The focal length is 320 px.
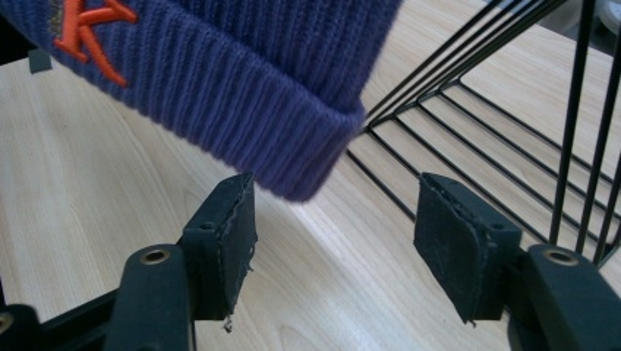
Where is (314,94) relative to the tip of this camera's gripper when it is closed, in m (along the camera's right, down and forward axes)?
(-0.007, -0.039, 0.017)

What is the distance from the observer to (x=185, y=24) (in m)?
0.12

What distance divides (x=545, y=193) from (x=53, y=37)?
32.7 centimetres

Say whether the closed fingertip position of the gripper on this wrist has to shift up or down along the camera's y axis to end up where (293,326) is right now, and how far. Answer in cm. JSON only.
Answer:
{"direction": "down", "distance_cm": 8.7}

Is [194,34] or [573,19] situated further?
[573,19]

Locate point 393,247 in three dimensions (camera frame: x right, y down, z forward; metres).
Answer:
(0.059, 0.052, 0.225)

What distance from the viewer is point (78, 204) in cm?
25.1

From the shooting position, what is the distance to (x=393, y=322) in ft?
0.64

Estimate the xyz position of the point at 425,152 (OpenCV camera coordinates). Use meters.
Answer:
(0.101, -0.020, 0.278)

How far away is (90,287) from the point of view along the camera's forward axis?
0.21 meters

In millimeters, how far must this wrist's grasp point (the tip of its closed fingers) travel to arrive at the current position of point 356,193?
144

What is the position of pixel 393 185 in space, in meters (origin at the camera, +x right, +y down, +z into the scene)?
(0.067, 0.008, 0.258)

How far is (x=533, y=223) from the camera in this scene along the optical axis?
0.23 meters

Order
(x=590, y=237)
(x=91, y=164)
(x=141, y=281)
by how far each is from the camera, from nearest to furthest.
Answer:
1. (x=141, y=281)
2. (x=590, y=237)
3. (x=91, y=164)

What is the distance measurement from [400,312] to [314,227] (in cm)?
8.1

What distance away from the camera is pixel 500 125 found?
29.7 cm

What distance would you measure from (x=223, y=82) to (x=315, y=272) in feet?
0.46

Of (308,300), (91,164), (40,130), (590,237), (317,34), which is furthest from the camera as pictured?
(40,130)

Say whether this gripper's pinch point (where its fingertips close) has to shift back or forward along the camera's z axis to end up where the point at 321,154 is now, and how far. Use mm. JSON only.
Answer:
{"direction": "forward", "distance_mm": 27}

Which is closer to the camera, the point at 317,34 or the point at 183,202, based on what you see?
the point at 317,34

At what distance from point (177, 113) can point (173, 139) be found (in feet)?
0.52

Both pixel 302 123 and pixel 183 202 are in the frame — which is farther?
pixel 183 202

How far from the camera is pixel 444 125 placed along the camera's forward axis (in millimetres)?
294

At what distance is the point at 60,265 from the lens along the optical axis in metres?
0.22

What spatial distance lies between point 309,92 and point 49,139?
293 millimetres

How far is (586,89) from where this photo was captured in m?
0.33
